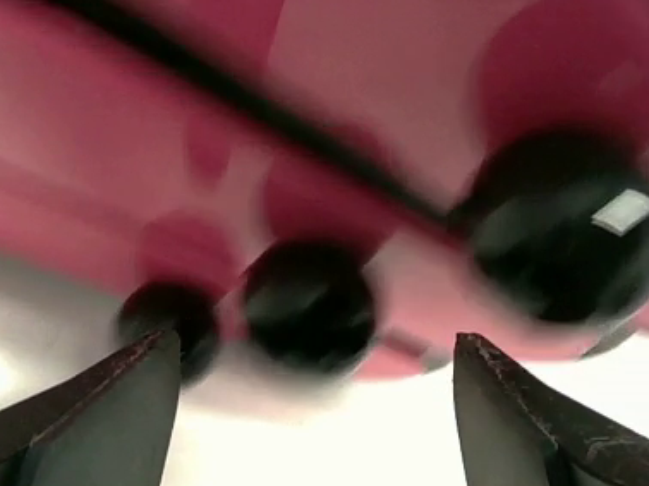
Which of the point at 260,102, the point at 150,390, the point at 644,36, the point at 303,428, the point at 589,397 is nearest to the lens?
the point at 644,36

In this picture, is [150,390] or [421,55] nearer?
[421,55]

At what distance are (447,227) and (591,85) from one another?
0.04 metres

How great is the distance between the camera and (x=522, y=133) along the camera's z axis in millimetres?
94

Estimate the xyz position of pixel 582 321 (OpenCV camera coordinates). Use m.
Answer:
(0.037, 0.011, 0.094)

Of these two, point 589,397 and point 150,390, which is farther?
point 589,397

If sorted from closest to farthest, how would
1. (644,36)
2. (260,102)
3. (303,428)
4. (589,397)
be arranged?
(644,36) < (260,102) < (303,428) < (589,397)

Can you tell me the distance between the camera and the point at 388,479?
10.58 inches

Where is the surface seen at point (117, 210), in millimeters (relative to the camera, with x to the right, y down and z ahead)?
(-42, -7, 139)

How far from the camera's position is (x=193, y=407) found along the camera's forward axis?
220 mm

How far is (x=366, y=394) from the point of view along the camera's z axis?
27.1 centimetres

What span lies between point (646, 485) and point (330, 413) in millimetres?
199

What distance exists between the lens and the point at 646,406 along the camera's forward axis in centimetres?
42.9

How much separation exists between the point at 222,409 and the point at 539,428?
15.6 centimetres

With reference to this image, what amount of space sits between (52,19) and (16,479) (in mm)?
58

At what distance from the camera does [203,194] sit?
0.413 ft

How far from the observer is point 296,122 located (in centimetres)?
10.2

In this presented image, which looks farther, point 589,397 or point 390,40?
point 589,397

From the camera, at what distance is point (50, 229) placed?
6.10 inches

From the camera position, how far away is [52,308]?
0.20 meters

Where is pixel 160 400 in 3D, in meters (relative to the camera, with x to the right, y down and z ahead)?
(-0.032, 0.031, 0.133)

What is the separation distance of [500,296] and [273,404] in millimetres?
158

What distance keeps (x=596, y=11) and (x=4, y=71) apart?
0.266 ft
